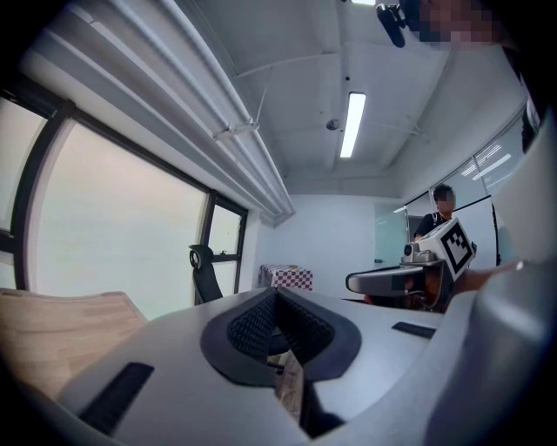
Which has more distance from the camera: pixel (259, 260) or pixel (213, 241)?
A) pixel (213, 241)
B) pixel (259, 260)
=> B
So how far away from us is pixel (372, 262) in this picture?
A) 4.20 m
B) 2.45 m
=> B
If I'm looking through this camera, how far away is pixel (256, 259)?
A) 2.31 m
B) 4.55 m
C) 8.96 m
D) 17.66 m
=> A
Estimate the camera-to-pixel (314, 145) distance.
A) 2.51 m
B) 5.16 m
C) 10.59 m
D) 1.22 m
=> A
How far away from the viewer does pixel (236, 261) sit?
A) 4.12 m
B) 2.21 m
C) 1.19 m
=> B
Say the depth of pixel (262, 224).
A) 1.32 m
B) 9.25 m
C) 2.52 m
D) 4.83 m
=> C
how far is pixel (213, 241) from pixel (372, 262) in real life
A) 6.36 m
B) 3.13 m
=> B
